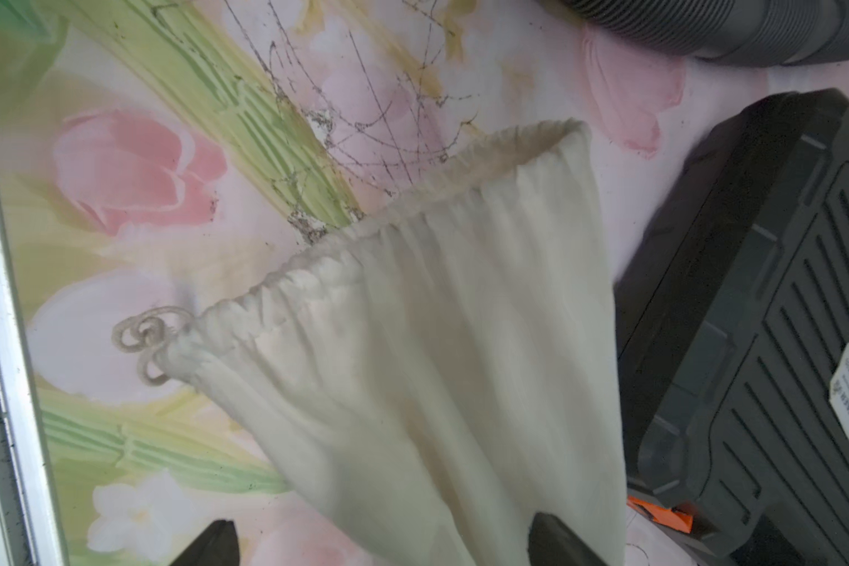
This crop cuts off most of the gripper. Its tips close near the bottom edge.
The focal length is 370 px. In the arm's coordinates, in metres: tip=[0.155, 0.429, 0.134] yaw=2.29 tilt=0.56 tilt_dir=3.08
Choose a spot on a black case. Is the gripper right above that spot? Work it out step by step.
Black case: pixel (770, 274)
Going straight down, the gripper lands at: (294, 409)
Offset right in the image ≈ 0.258 m
Offset up in the image ≈ 0.070 m
Image right, in the arm's axes = (cos(yaw), sin(yaw)) = (cos(2.29), sin(2.29)) = (-0.659, 0.752)
Image up, in the arm's axes = (-sin(yaw), cos(yaw)) = (-0.752, -0.659)
Move = offset right × image right + offset up × image up = 0.258 × (-0.659, 0.752) + 0.070 × (-0.752, -0.659) = (-0.223, 0.148) m
Goal = tip + move = (0.155, 0.429) + (-0.223, 0.148) = (-0.068, 0.577) m
Length of the move = √((-0.223)² + 0.148²) = 0.268 m
Lined up (within 0.02 m)? 0.268 ≥ 0.02, so no
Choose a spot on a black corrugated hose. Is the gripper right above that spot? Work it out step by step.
Black corrugated hose: pixel (759, 33)
Going straight down, the gripper lands at: (294, 409)
Offset right in the image ≈ 0.306 m
Offset up in the image ≈ 0.227 m
Image right, in the arm's axes = (cos(yaw), sin(yaw)) = (cos(2.29), sin(2.29)) = (-0.659, 0.752)
Image up, in the arm's axes = (-sin(yaw), cos(yaw)) = (-0.752, -0.659)
Move = offset right × image right + offset up × image up = 0.306 × (-0.659, 0.752) + 0.227 × (-0.752, -0.659) = (-0.372, 0.081) m
Goal = tip + move = (0.155, 0.429) + (-0.372, 0.081) = (-0.217, 0.510) m
Length of the move = √((-0.372)² + 0.081²) = 0.381 m
Lined up (within 0.02 m)? 0.381 ≥ 0.02, so no
